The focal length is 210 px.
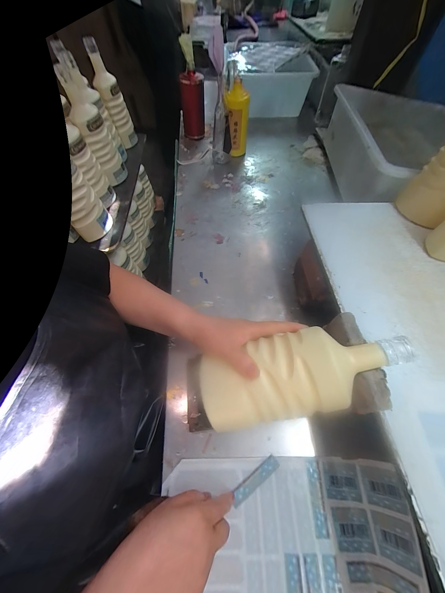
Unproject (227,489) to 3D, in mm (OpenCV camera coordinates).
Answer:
(8, 282, 310)

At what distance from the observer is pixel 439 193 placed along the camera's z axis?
1.270 ft

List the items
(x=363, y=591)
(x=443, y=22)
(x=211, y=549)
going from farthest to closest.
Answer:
1. (x=443, y=22)
2. (x=363, y=591)
3. (x=211, y=549)

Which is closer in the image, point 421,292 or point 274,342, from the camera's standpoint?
point 274,342

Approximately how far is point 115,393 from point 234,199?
0.582m

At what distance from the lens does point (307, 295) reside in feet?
1.452

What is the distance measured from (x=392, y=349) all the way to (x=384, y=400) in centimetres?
5.9

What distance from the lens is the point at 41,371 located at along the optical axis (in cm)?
18.6

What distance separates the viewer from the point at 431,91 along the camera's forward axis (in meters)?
0.833

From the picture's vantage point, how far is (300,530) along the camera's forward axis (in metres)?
0.289

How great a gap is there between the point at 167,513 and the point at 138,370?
16.6cm

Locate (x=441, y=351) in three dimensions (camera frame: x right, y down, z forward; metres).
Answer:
(0.306, 0.077, 0.295)

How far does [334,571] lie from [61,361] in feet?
1.375

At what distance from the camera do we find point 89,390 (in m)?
0.237

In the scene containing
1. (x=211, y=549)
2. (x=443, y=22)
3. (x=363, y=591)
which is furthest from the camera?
(x=443, y=22)

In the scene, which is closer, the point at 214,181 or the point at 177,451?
the point at 177,451

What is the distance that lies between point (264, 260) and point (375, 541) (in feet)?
1.614

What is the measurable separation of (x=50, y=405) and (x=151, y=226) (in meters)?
0.832

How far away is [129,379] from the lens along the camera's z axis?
0.934 feet

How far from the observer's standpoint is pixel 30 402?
0.598 ft

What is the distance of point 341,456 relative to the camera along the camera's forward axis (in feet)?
1.062

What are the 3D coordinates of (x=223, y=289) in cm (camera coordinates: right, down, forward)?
(0.3, -1.5, 48.8)
